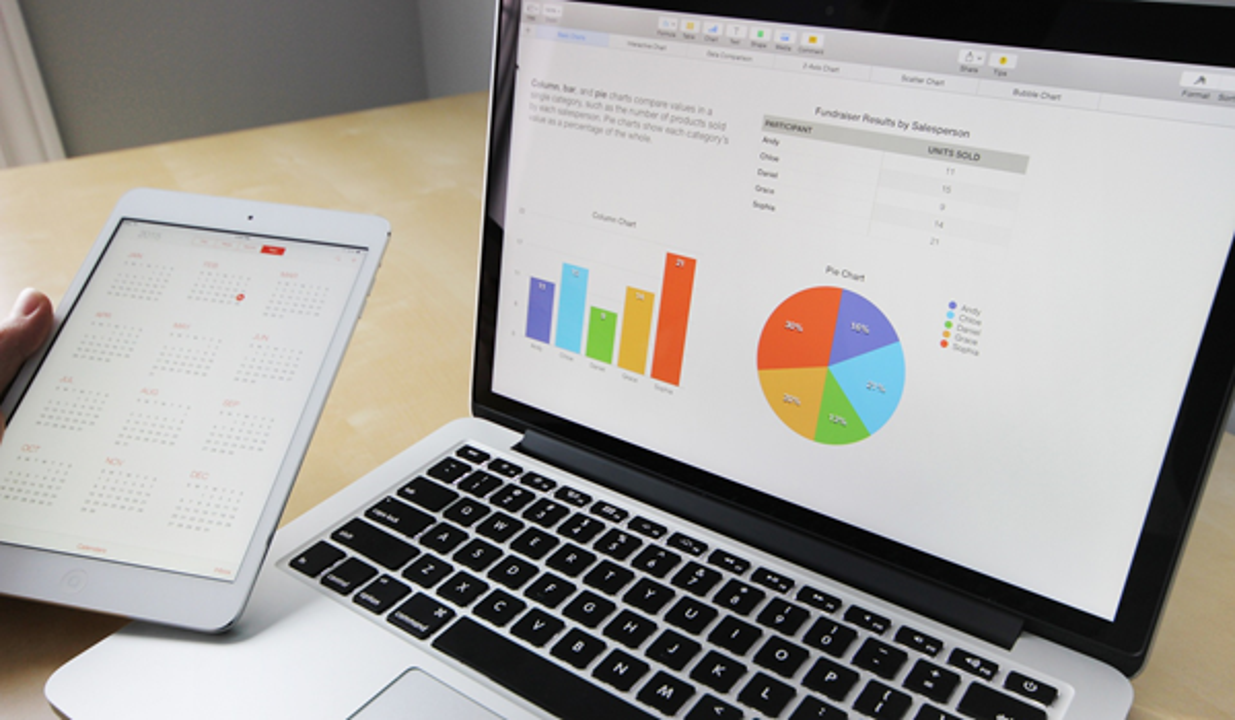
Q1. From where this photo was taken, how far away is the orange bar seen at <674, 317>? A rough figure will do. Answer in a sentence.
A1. Relative to the camera, the orange bar seen at <674, 317> sits at a depth of 46 centimeters.

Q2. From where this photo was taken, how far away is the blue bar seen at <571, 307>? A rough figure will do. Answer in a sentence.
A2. Relative to the camera, the blue bar seen at <571, 307> sits at a depth of 49 centimeters.

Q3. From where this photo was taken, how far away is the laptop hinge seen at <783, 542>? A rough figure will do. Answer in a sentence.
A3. Relative to the camera, the laptop hinge seen at <783, 542> sits at a depth of 45 centimeters.

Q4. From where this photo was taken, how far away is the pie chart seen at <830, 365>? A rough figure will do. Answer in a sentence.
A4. Relative to the camera, the pie chart seen at <830, 365> sits at a depth of 43 centimeters.

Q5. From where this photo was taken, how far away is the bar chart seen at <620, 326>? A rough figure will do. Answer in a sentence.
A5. Relative to the camera, the bar chart seen at <620, 326> sits at a depth of 48 centimeters.

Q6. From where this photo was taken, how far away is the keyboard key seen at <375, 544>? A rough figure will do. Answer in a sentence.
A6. Relative to the camera, the keyboard key seen at <375, 544> sits at a depth of 46 centimeters.

